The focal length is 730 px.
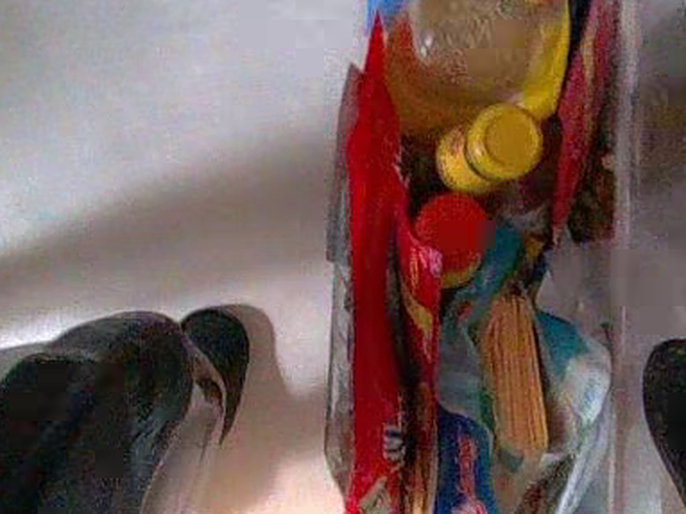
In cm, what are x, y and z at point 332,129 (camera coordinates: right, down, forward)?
(-0.9, -10.6, 61.4)

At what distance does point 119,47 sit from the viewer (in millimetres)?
594

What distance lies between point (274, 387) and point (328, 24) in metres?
0.310

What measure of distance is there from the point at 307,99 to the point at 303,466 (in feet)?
1.044

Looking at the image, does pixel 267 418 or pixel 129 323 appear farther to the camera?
pixel 267 418

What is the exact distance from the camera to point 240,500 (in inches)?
25.41

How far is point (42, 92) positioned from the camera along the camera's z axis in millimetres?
592

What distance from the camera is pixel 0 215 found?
0.599 m

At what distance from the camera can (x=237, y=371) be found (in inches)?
23.78

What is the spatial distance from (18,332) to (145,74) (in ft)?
0.780

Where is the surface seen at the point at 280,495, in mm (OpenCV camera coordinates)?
(-56, 214, 642)

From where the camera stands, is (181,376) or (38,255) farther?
(38,255)

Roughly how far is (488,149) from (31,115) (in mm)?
444

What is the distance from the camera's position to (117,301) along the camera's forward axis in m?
0.609

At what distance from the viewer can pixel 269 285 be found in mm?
619

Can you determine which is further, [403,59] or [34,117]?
[34,117]

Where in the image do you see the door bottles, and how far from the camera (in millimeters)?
(468,38), 319 millimeters

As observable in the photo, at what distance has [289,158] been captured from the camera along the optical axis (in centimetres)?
61.1
